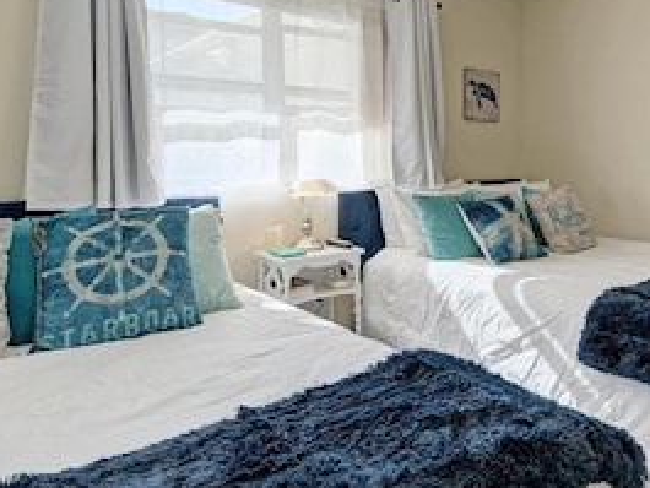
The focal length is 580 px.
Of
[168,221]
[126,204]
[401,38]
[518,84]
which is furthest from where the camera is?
[518,84]

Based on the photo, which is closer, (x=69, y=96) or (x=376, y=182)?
(x=69, y=96)

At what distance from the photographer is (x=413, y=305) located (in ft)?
9.88

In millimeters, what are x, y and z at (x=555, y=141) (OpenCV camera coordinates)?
(1727, -770, 3959)

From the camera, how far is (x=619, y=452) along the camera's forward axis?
3.84 feet

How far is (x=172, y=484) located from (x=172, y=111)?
1.99 meters

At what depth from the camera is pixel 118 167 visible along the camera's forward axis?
2.57m

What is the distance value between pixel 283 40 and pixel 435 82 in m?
1.03

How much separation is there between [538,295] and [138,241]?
5.18 ft

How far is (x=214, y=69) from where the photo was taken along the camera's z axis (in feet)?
9.41

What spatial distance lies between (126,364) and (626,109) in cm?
325

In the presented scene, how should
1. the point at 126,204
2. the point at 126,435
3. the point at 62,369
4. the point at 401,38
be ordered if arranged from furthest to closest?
the point at 401,38, the point at 126,204, the point at 62,369, the point at 126,435

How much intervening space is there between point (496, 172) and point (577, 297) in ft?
6.68

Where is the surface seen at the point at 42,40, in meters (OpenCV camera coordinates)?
(-1.09, -0.84, 2.42)

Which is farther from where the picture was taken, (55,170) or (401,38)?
(401,38)

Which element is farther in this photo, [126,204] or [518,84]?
[518,84]

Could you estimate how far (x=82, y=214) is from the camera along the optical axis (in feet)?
7.19

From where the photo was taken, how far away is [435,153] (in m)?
3.53

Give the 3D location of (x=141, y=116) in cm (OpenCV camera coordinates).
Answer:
(-75, -58, 259)

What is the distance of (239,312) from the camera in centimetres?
224

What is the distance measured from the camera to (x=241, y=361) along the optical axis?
177 cm

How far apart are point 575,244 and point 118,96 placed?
2.42 meters

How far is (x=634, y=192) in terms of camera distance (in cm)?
349
